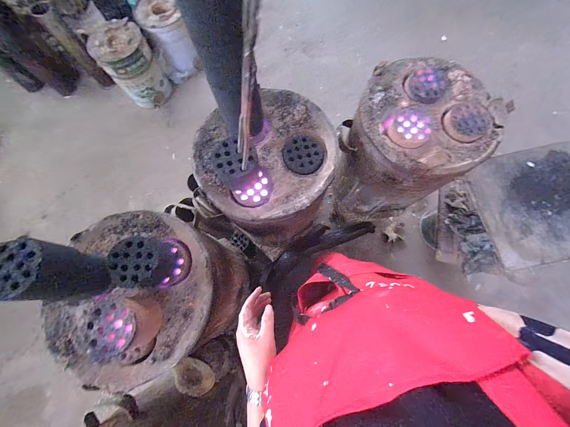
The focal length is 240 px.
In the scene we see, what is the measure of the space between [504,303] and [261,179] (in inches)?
67.78

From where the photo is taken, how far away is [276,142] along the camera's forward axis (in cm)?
64.5

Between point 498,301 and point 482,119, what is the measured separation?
4.518 feet

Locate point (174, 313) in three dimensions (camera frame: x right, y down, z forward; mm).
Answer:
(-241, 219, 530)

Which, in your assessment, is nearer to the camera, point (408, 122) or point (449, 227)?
point (408, 122)

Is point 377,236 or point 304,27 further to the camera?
point 304,27

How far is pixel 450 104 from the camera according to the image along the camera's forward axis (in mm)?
658

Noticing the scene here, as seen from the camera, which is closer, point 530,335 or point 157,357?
point 530,335

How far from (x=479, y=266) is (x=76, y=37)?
8.238 ft

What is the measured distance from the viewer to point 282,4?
1.60m

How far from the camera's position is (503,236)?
0.76 metres

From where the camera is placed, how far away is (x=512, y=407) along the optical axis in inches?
5.37

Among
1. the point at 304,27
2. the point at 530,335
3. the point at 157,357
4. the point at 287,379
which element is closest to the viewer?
the point at 530,335

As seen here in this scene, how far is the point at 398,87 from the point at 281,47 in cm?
141.0

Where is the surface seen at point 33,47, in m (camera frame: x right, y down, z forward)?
(-1.598, -1.059, 1.539)

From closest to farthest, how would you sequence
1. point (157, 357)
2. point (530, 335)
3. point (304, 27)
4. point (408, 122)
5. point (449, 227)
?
point (530, 335) < point (157, 357) < point (408, 122) < point (449, 227) < point (304, 27)

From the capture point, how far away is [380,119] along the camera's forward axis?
65.3 cm

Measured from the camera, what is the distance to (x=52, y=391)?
48.43 inches

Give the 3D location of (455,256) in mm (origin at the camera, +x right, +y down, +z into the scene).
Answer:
(731, 186, 1038)

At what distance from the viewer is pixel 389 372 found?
185 millimetres

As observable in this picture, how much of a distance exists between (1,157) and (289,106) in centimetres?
207.6

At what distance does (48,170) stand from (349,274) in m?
1.92

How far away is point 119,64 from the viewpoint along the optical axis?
1.33 m
